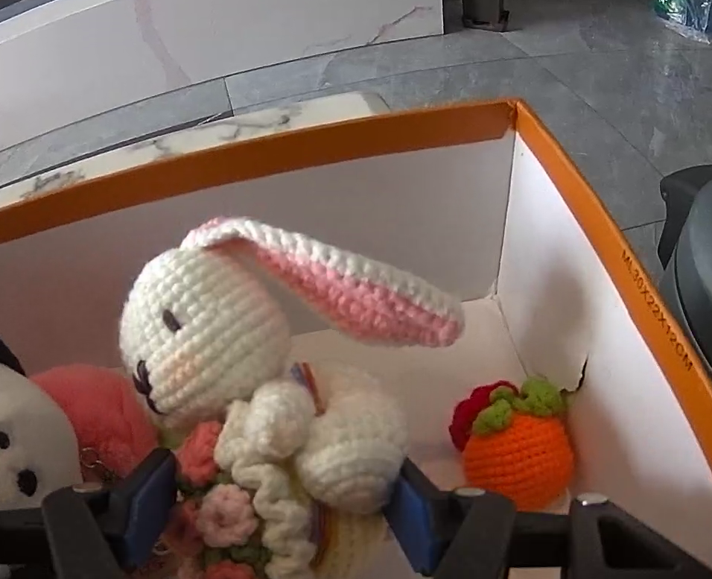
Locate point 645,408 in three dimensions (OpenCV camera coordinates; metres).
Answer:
(0.086, 0.033, 0.146)

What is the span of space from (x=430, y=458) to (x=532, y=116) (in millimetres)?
144

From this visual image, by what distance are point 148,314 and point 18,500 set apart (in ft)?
0.21

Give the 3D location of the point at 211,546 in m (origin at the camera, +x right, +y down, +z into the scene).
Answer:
(-0.033, 0.060, 0.117)

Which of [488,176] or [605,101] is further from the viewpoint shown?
[605,101]

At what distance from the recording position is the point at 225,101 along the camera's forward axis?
1.31 metres

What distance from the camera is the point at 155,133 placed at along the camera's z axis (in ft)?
4.15

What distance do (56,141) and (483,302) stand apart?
1389mm

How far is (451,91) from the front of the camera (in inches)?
49.57

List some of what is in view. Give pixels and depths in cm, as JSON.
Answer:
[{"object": "crocheted bunny", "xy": [261, 381], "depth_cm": 13.1}, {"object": "orange-rimmed box", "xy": [582, 203], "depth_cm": 16.8}]

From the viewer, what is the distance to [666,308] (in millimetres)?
133

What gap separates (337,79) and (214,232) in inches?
51.15

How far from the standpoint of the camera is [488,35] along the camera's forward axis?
1.47 meters

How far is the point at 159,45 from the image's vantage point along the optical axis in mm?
1275

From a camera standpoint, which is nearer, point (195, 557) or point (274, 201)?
point (195, 557)

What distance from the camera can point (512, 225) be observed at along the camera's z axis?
24.1 centimetres

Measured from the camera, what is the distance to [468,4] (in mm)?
1471

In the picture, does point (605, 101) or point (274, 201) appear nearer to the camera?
point (274, 201)
